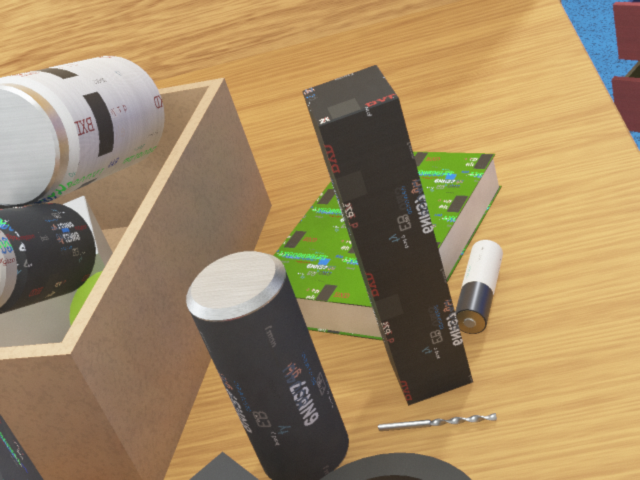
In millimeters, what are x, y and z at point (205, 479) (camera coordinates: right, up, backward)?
(-60, -126, -510)

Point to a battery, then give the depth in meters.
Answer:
(478, 287), 0.610 meters

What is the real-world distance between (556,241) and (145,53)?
0.58 m

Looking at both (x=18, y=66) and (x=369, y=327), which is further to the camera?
(x=18, y=66)

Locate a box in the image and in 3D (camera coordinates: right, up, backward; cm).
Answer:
[390, 229], at (3.7, 0.5, -50.4)

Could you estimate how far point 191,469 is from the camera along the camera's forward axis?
58.0 cm

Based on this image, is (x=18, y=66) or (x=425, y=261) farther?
(x=18, y=66)

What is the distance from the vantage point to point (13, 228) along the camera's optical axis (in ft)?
1.89

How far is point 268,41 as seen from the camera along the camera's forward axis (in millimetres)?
1055

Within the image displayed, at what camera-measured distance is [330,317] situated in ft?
2.10

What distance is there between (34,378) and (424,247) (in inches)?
8.68

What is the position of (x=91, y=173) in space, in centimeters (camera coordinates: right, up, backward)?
(-15.5, 4.5, -65.4)

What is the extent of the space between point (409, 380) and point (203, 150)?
0.23 m

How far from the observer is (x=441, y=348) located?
55.3cm

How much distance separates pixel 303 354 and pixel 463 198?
224 millimetres

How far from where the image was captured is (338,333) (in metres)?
0.64

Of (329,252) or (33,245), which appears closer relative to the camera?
(33,245)

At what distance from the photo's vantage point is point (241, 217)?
736 mm

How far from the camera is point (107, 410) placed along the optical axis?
0.53 meters
